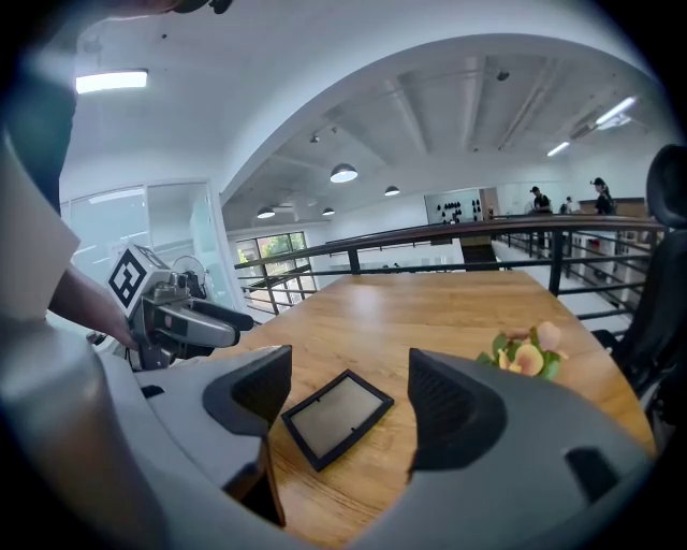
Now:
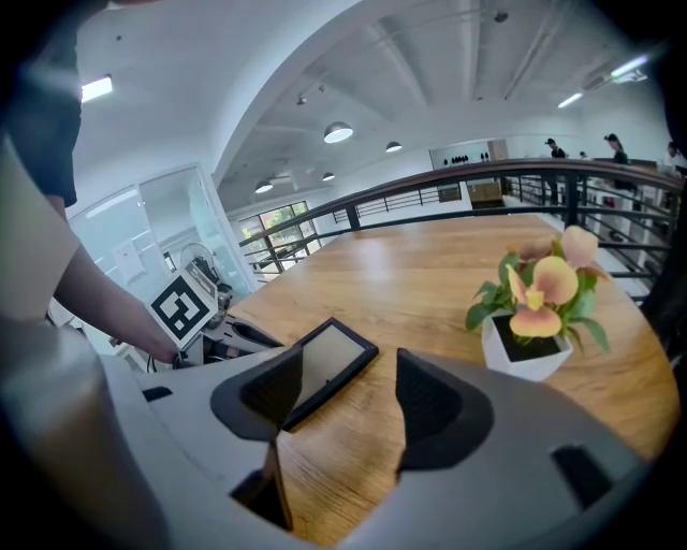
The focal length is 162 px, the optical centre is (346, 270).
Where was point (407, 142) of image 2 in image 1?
[405, 187]
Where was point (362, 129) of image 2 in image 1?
[365, 172]
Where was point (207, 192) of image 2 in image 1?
[212, 210]
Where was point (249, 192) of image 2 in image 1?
[251, 216]
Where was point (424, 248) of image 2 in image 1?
[425, 303]
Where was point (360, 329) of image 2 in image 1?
[374, 381]
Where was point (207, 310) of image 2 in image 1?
moved
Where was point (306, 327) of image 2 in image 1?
[322, 376]
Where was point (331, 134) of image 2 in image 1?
[337, 175]
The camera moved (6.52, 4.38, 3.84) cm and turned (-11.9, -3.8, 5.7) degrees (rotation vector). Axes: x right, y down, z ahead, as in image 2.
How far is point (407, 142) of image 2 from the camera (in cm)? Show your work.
Same point in image 1: (405, 187)
Lens distortion: too large to triangulate
Estimated depth ≈ 428.2 cm
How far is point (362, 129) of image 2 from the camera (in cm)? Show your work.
Same point in image 1: (365, 172)
Lens distortion: too large to triangulate
Estimated depth ≈ 382.9 cm
